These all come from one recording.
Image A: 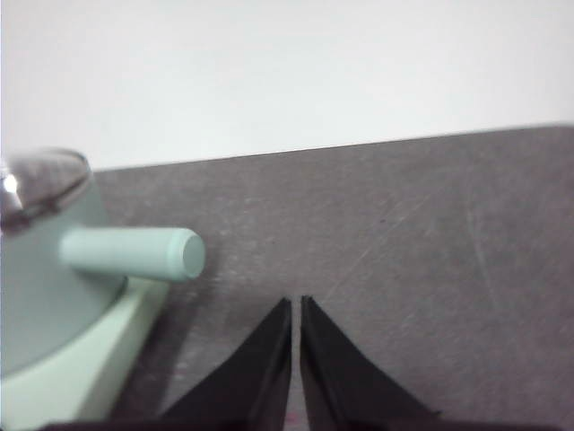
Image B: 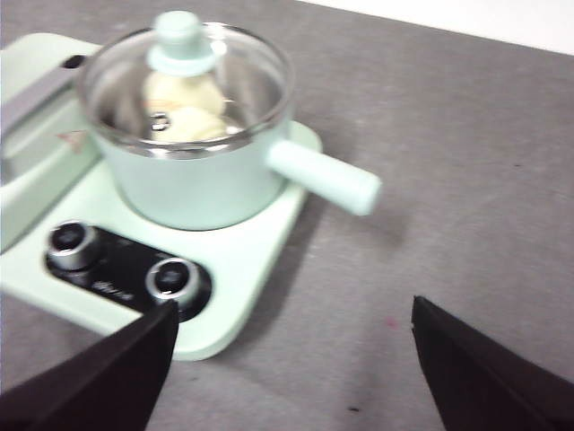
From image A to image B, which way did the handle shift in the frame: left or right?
Right.
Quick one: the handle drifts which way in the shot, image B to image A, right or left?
Left.
